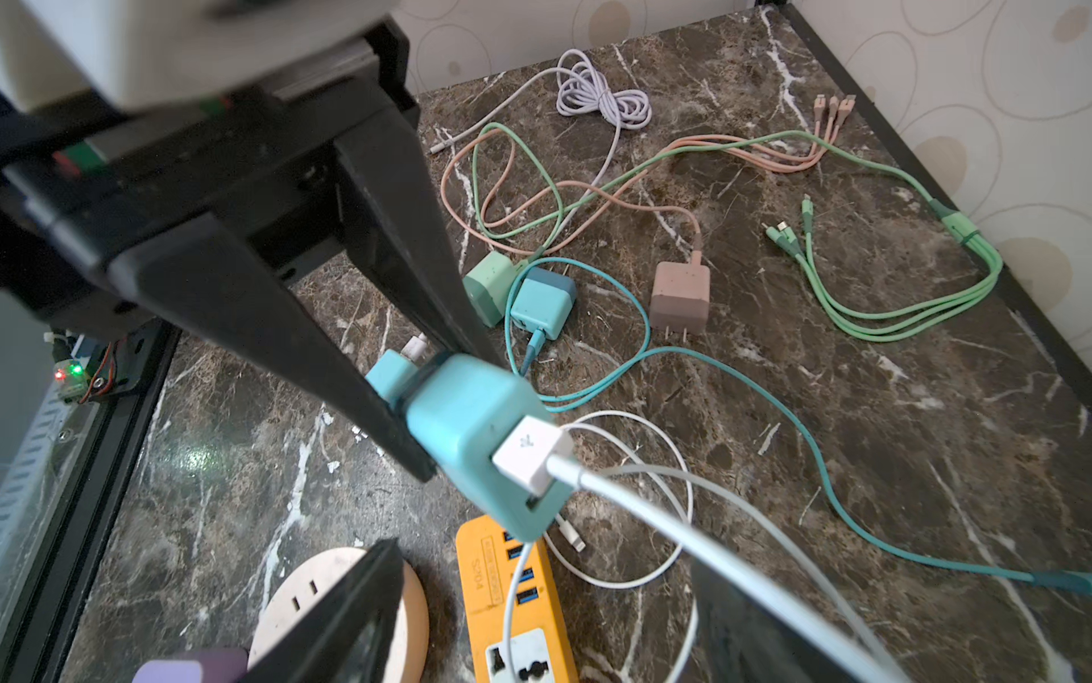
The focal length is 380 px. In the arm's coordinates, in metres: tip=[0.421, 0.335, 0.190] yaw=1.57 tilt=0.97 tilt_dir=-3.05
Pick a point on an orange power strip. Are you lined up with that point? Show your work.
Orange power strip: pixel (481, 582)
Going straight down, the gripper lands at: (578, 555)
Error right in the picture ~ -0.056 m
Error up in the picture ~ -0.013 m
Picture right, in the arm's axes = (cos(yaw), sin(yaw)) = (cos(1.57), sin(1.57)) = (0.001, 1.000)
Picture up, in the arm's axes = (-sin(yaw), cos(yaw)) = (-1.000, 0.001)
Move = error right * picture right + error up * picture up = -0.056 * (0.001, 1.000) + (-0.013) * (-1.000, 0.001) = (0.013, -0.056) m
Target = tip + move = (0.421, 0.335) + (0.013, -0.056) = (0.434, 0.279) m
Distance to move = sqrt(0.013**2 + (-0.056)**2) = 0.057 m
Lined up (within 0.02 m)? 0.057 >= 0.02, so no
